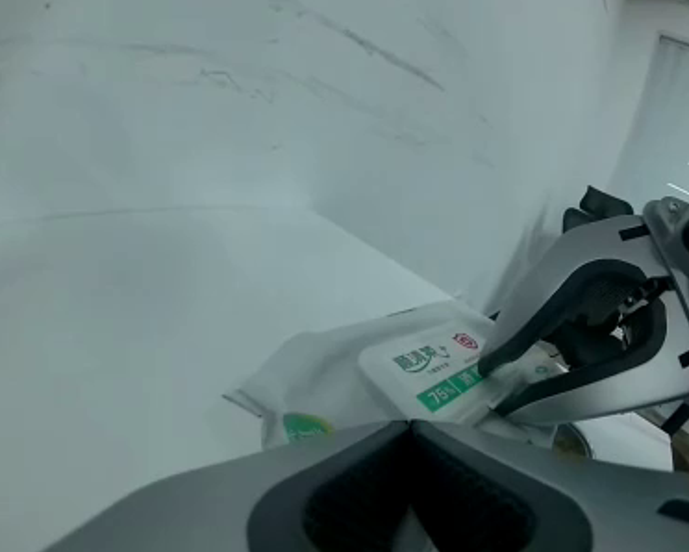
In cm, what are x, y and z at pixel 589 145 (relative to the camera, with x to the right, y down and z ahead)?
(175.2, -102.5, 146.5)

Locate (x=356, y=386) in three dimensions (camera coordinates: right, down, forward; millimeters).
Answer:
(4, 53, 129)

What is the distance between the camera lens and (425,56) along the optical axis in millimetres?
518

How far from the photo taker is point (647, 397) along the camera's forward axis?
69mm

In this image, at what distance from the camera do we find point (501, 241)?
4.319 feet

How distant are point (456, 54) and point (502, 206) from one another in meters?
0.766

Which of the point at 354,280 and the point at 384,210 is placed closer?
the point at 354,280

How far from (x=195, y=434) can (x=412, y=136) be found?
26.90 inches

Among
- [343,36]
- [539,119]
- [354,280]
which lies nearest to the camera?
[354,280]

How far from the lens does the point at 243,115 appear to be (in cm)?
40.4

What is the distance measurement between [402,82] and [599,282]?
1.965 feet

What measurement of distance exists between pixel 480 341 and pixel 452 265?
1.013 metres

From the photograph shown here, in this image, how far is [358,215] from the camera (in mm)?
646

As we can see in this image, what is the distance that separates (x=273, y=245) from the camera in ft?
1.202

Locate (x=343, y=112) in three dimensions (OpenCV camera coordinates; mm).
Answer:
(-12, -309, 496)

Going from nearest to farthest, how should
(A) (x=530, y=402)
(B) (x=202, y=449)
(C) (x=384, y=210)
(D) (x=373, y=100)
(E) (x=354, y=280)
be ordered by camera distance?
1. (A) (x=530, y=402)
2. (B) (x=202, y=449)
3. (E) (x=354, y=280)
4. (D) (x=373, y=100)
5. (C) (x=384, y=210)

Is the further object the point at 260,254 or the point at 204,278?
the point at 260,254

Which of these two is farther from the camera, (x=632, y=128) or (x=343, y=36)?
(x=632, y=128)

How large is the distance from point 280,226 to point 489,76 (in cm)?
76.2

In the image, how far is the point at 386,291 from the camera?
317 mm

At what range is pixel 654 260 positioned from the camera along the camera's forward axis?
0.082m

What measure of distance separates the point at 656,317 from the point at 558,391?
0.196 ft

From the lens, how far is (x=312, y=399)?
0.410 feet
